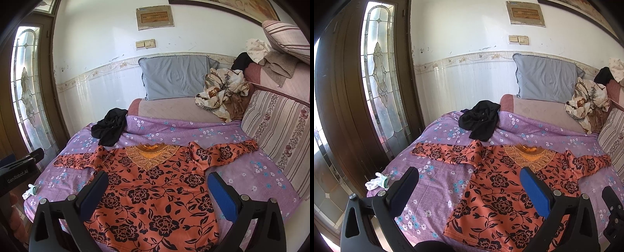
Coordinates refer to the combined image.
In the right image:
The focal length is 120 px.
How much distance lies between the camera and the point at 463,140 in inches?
24.31

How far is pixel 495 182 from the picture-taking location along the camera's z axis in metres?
0.385

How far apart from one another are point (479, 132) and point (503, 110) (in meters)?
0.283

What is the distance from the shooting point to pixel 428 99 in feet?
4.041

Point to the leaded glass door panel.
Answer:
(380, 81)

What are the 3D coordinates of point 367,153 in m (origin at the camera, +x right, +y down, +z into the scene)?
(-0.747, 0.148, 0.641)

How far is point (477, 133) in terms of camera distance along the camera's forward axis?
2.152ft

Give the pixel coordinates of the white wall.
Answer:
(469, 25)

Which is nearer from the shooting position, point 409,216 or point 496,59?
point 409,216

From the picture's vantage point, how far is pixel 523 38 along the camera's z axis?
70.8 centimetres

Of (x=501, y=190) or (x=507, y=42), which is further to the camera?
(x=507, y=42)

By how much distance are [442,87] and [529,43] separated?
0.949 meters

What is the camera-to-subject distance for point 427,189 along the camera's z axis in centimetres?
35.8

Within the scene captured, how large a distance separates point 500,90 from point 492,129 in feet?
1.532

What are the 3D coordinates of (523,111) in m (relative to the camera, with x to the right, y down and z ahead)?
(0.387, -0.147, 0.769)

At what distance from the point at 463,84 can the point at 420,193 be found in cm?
98.5

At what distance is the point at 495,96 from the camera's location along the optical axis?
1.007 meters

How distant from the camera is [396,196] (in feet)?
0.211

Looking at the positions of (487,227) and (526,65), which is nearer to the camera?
(487,227)
